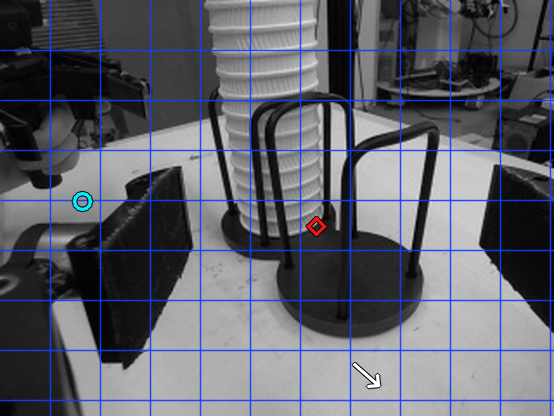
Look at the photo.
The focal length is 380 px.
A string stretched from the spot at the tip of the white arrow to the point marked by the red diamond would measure 6.0 inches.
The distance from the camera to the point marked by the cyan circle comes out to 17.5 inches.
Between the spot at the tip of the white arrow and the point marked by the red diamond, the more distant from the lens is the point marked by the red diamond.
